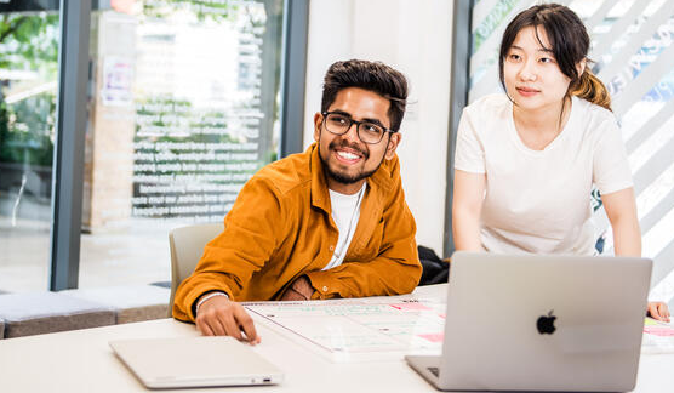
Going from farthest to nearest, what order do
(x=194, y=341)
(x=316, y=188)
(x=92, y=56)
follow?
(x=92, y=56) > (x=316, y=188) > (x=194, y=341)

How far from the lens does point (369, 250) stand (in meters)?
2.23

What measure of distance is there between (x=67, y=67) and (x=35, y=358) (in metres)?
2.86

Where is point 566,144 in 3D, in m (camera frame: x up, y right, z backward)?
(0.14, 0.64, -2.24)

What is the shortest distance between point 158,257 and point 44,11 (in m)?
1.40

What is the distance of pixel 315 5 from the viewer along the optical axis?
193 inches

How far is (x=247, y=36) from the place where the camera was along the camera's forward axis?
475 centimetres

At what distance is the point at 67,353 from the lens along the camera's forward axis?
1430 millimetres

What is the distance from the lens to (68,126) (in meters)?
3.99

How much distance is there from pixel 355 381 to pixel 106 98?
317 centimetres

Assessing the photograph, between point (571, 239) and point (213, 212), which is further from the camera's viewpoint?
point (213, 212)

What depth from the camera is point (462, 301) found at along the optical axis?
1252 millimetres

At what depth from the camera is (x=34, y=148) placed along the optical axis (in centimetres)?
399

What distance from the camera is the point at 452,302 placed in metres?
1.25

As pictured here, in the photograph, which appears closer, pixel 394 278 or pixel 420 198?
pixel 394 278

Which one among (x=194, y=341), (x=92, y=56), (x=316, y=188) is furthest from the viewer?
(x=92, y=56)

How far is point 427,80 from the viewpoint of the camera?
4.67 metres

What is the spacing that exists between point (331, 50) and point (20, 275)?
2.18m

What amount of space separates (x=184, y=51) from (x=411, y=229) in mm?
2559

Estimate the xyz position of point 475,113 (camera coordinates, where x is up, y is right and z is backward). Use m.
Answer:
(0.24, 0.40, -2.32)

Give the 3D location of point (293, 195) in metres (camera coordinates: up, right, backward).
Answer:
(0.00, -0.11, -2.01)

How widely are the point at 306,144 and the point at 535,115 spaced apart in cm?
280

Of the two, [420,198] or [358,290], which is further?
[420,198]
